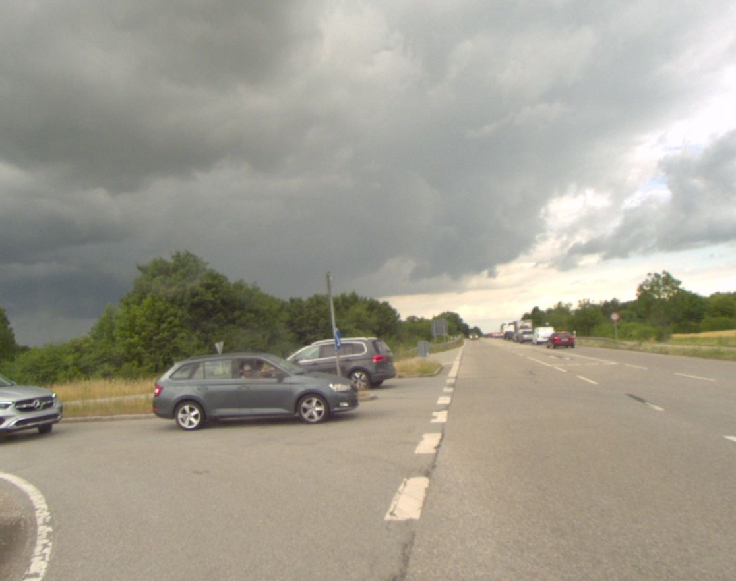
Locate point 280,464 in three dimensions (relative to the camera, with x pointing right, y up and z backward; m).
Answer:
(-1.27, -2.46, -8.17)

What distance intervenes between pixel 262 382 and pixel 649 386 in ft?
35.1

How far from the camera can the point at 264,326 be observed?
1820 inches

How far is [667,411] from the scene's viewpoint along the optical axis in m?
11.8

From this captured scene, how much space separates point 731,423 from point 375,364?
9.84m

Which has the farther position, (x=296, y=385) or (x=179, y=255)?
(x=179, y=255)

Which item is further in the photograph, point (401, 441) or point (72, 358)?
point (72, 358)

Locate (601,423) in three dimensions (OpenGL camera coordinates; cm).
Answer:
(399, -234, -1060)

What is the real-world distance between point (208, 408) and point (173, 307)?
32.7 metres

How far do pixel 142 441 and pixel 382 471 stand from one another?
6.10 meters

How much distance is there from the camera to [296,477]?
7.30m

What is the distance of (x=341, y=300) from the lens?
6634 centimetres

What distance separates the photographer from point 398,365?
59.3 feet

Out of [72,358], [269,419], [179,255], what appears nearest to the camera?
[269,419]

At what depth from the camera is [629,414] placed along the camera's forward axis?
11.4 m

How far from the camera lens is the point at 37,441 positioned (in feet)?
40.1

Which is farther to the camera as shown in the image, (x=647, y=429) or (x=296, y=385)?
(x=296, y=385)

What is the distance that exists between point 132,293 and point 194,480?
42.1 metres

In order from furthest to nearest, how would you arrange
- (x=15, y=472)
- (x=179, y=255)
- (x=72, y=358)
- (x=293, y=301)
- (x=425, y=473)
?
(x=293, y=301), (x=179, y=255), (x=72, y=358), (x=15, y=472), (x=425, y=473)

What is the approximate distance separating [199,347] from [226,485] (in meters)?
36.5

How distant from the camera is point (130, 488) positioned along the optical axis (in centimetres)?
720

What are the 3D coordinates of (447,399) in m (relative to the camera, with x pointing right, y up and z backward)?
(1.97, -2.85, -15.49)

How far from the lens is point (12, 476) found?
856 cm
